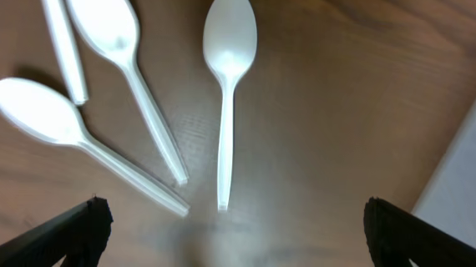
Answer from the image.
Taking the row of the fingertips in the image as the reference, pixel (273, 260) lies below it.
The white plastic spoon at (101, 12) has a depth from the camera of 7.1 inches.
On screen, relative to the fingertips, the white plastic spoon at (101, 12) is higher.
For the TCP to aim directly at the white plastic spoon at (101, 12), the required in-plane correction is 3.5 inches left and 2.2 inches up.
